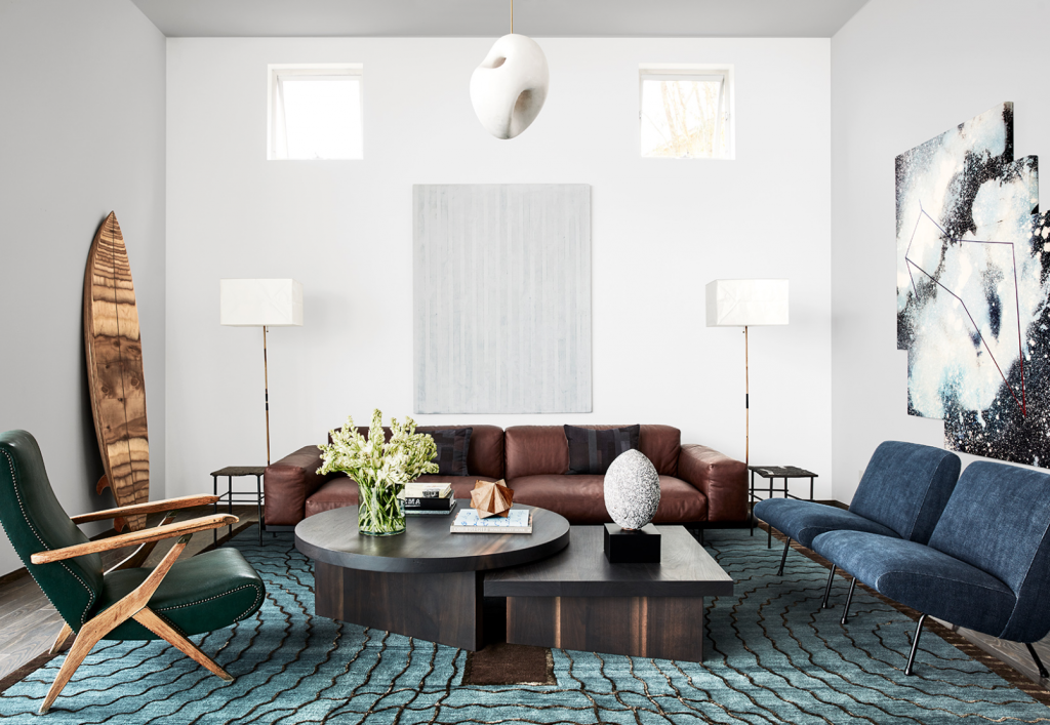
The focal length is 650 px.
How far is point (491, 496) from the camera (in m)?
3.03
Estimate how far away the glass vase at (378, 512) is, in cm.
289.5
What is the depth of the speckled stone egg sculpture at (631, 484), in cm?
270.1
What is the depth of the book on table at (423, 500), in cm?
337.7
